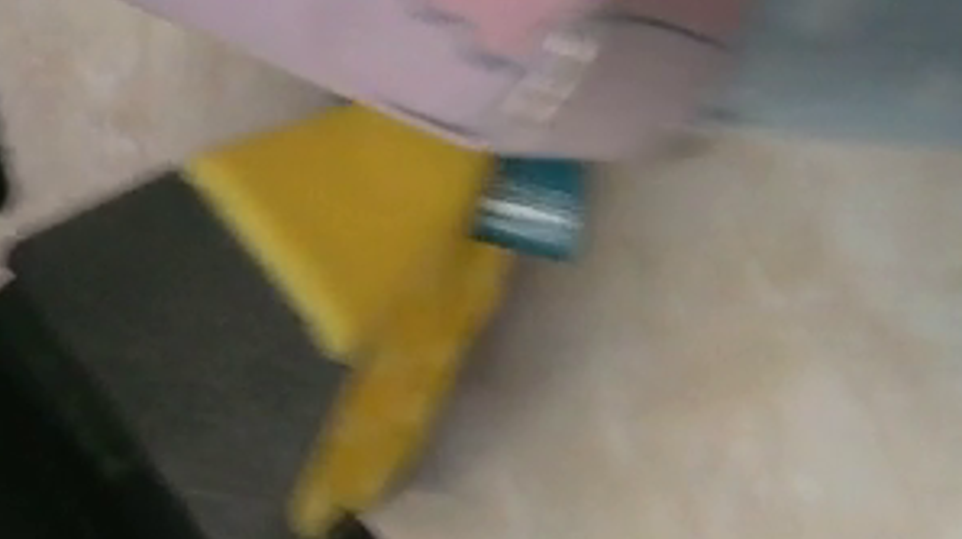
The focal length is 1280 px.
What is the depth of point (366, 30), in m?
0.123
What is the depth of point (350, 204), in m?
0.167
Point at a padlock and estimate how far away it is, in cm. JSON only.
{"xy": [531, 201], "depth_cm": 17.5}
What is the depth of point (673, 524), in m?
0.197
